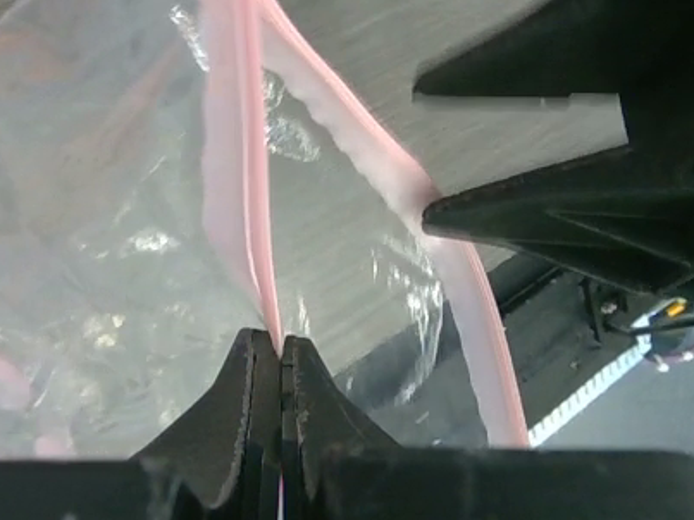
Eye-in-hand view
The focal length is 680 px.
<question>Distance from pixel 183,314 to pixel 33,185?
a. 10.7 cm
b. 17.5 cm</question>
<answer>a</answer>
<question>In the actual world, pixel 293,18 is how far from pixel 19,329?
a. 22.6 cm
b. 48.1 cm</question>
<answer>a</answer>
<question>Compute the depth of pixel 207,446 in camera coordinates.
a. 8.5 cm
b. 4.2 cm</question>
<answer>a</answer>
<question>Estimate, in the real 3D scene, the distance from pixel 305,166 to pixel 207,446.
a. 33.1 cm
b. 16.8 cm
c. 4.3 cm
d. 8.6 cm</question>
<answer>a</answer>
